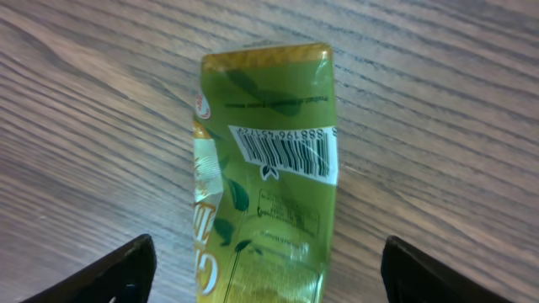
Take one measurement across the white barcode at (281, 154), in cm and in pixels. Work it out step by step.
Real span ≈ 3.4 cm
Edge pixels: (243, 154), (337, 155)
Span in pixels = sqrt((337 - 243)^2 + (155 - 154)^2) = 94 px
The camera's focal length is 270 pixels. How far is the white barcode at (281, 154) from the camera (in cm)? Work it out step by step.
Distance from the camera = focal length * real span / span in pixels = 270 * 3.4 / 94 = 9.8 cm
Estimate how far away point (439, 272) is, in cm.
6.6
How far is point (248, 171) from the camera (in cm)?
10.5
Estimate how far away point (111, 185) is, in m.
0.148
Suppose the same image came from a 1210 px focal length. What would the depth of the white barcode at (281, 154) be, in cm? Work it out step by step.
Distance from the camera = focal length * real span / span in pixels = 1210 * 3.4 / 94 = 43.8 cm
